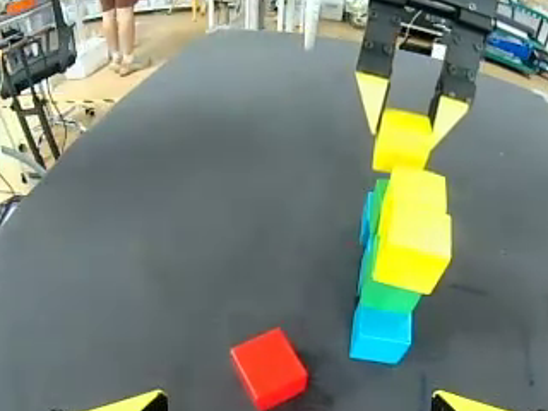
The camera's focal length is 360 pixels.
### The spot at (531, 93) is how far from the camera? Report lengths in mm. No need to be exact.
557 mm

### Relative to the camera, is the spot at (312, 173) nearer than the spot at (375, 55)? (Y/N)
N

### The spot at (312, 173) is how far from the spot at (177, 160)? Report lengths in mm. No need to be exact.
131 mm

